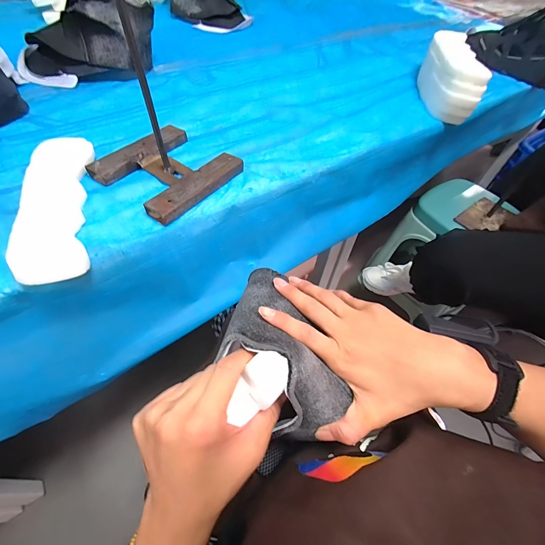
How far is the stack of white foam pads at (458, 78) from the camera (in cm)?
63.8
